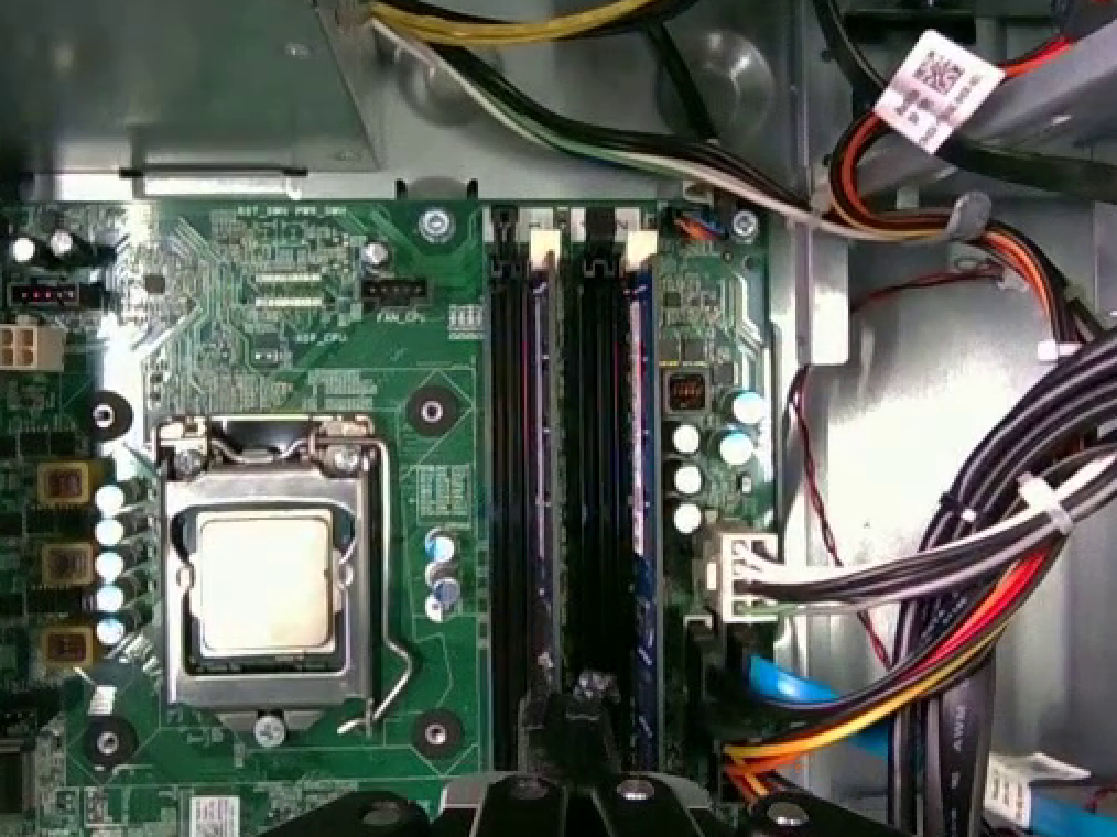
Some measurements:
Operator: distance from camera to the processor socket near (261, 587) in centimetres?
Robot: ~19.6 cm
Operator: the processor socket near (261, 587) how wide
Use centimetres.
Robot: ~3.0 cm
